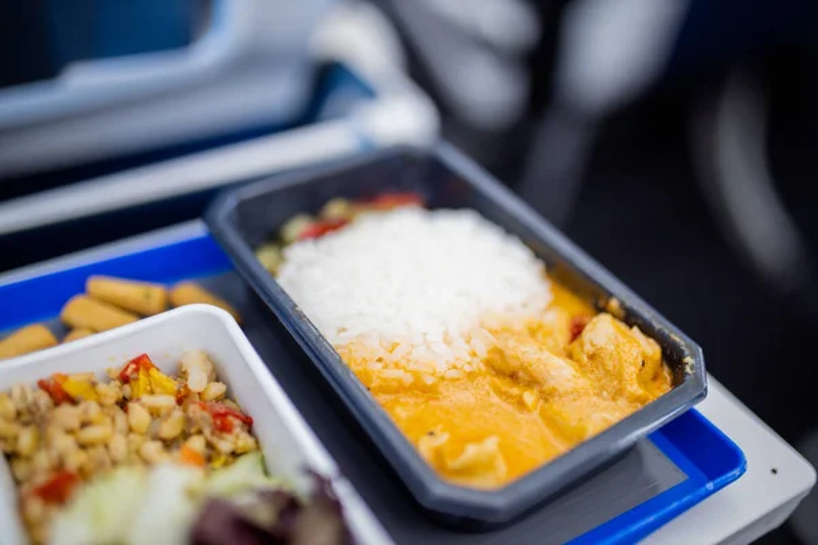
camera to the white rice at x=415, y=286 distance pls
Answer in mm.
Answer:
Depth: 376 millimeters.
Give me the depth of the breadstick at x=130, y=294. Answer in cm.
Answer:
Somewhere near 36.8 centimeters.
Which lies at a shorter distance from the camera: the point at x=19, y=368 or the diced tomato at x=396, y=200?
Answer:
Looks like the point at x=19, y=368.
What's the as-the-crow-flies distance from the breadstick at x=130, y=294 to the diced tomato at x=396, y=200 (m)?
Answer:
roughly 0.112 meters
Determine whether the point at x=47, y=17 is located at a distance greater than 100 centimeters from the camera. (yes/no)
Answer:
no
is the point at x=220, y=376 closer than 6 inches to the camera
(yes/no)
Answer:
no
